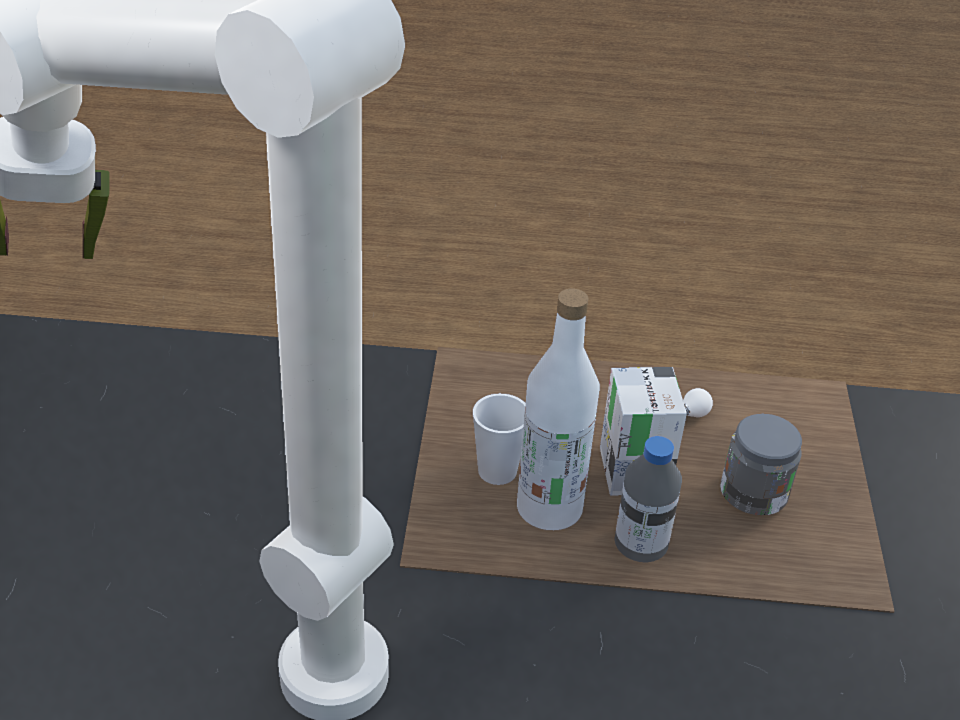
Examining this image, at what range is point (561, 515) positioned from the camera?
137.6 cm

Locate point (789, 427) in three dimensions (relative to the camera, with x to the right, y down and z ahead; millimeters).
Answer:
(350, 76, 1395)

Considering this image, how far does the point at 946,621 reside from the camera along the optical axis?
1318 millimetres

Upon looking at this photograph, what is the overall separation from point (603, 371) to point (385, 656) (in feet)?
1.769

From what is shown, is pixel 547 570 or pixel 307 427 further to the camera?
pixel 547 570

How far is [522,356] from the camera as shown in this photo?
5.309ft

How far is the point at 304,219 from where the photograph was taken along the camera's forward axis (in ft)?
2.735

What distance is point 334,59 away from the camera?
747mm

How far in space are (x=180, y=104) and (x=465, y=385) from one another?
237.1 cm

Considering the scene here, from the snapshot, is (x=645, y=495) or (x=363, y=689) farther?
(x=645, y=495)

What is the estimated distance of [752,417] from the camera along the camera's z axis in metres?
1.405

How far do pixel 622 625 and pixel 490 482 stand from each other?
241 millimetres

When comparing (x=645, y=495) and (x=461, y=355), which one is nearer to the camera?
(x=645, y=495)

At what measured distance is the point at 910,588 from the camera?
1350 mm

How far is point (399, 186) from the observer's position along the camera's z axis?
3346mm

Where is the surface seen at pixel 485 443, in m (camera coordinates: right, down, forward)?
(0.006, 0.094, 1.394)

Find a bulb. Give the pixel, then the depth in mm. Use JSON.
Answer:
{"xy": [697, 403], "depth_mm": 1518}

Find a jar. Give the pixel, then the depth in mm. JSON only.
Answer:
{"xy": [761, 464], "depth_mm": 1367}

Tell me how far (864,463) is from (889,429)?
77mm
